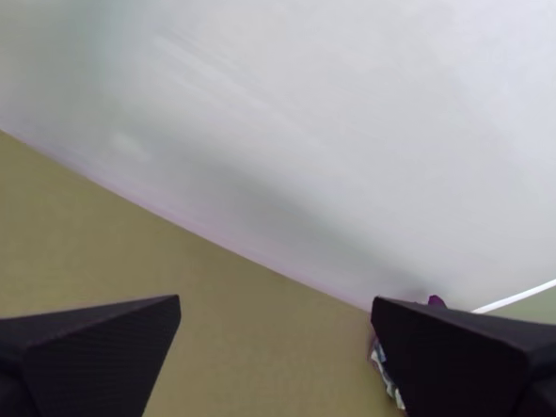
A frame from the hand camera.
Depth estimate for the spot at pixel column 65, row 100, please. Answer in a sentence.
The spot at pixel column 65, row 100 appears at a camera distance of 15.3 in.

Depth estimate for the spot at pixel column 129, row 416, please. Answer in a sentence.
The spot at pixel column 129, row 416 appears at a camera distance of 2.6 in.

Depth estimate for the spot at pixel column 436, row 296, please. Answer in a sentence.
The spot at pixel column 436, row 296 appears at a camera distance of 32.9 in.

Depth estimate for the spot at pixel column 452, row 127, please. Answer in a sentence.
The spot at pixel column 452, row 127 appears at a camera distance of 16.1 in.

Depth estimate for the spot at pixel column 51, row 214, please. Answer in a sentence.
The spot at pixel column 51, row 214 appears at a camera distance of 14.9 in.

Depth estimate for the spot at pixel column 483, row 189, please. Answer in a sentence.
The spot at pixel column 483, row 189 appears at a camera distance of 19.8 in.

